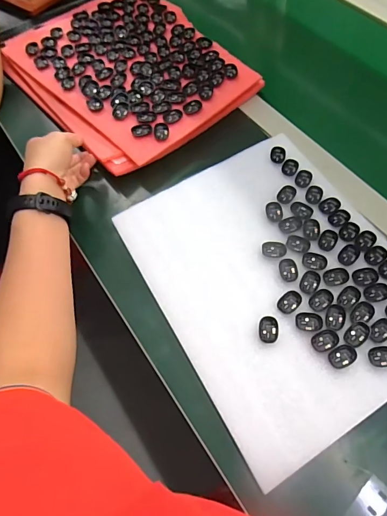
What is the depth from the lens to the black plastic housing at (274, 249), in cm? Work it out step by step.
Opposite edges: (261, 249), (286, 249)
Actual size across the line of sight ≈ 2.9 cm
Apparent size = 286 - 261 = 25 px
Focal length ≈ 370 px
Distance = focal length * actual size / apparent size = 370 * 2.9 / 25 = 42.9 cm
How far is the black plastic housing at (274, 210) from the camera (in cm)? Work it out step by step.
Opposite edges: (274, 201), (274, 222)
Actual size across the line of sight ≈ 2.6 cm
Apparent size = 222 - 201 = 21 px
Distance = focal length * actual size / apparent size = 370 * 2.6 / 21 = 45.8 cm
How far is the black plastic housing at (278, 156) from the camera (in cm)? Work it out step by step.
Opposite edges: (278, 146), (278, 164)
Actual size across the line of sight ≈ 2.4 cm
Apparent size = 164 - 146 = 18 px
Distance = focal length * actual size / apparent size = 370 * 2.4 / 18 = 49.3 cm
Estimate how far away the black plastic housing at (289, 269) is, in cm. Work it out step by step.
Opposite edges: (288, 258), (288, 282)
Actual size across the line of sight ≈ 2.6 cm
Apparent size = 282 - 258 = 24 px
Distance = focal length * actual size / apparent size = 370 * 2.6 / 24 = 40.1 cm
